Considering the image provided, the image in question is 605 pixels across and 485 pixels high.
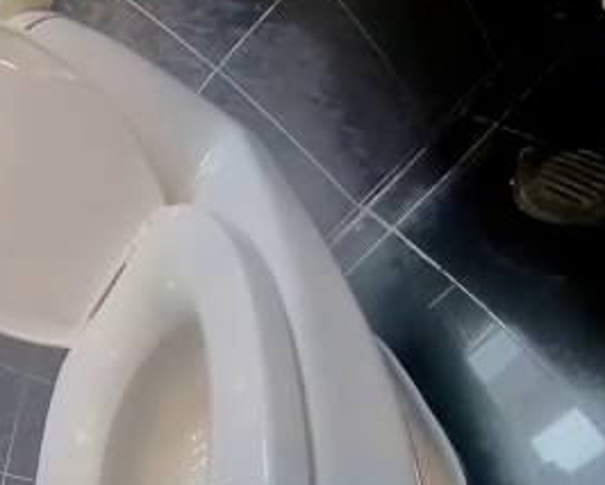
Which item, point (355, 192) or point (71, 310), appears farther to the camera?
point (355, 192)

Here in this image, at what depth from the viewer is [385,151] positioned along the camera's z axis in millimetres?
736

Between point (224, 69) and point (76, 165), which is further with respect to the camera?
point (224, 69)

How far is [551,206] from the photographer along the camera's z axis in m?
0.50

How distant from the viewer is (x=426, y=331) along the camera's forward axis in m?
0.53

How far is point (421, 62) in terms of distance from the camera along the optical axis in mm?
664

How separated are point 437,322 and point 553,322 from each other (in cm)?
17.3

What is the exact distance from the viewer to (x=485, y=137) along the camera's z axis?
659 millimetres

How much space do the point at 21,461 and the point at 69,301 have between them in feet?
1.22

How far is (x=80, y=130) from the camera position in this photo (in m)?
0.31

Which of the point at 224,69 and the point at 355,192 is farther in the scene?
the point at 355,192

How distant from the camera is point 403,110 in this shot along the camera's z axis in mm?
703

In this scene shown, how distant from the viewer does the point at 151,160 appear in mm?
337

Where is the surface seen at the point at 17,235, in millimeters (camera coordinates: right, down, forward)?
(-329, -24, 330)

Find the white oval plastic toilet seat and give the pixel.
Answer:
[246, 392]

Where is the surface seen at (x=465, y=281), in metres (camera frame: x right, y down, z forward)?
(0.263, 0.055, 0.533)

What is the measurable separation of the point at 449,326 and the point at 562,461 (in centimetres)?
25.0

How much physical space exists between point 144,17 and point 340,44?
327 mm
